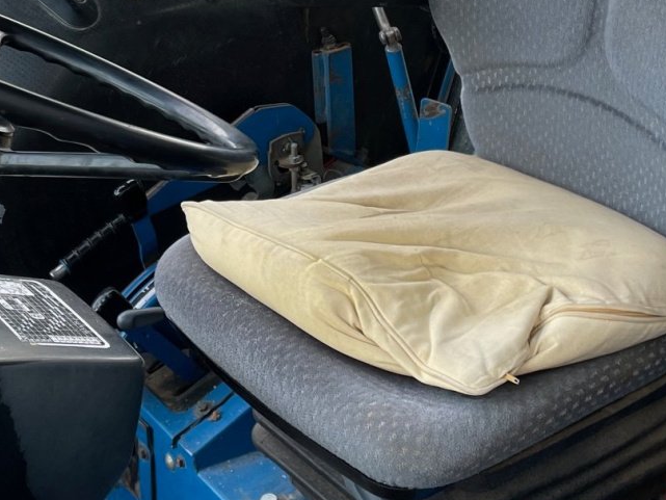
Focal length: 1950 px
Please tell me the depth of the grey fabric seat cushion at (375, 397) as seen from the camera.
1.47 m
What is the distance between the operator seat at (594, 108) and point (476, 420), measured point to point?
0.42 m
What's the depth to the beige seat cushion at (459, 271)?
1.61 m
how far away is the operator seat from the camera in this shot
1.76 m
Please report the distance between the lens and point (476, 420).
1.44 m
